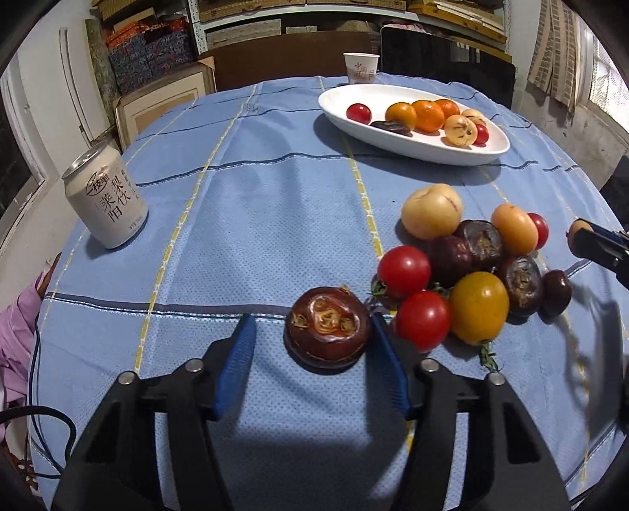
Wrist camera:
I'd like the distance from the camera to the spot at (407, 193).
18.7 cm
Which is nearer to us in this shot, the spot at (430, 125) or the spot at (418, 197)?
the spot at (418, 197)
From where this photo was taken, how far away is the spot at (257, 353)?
11.8 cm
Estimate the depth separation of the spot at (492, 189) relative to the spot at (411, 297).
8.1 cm
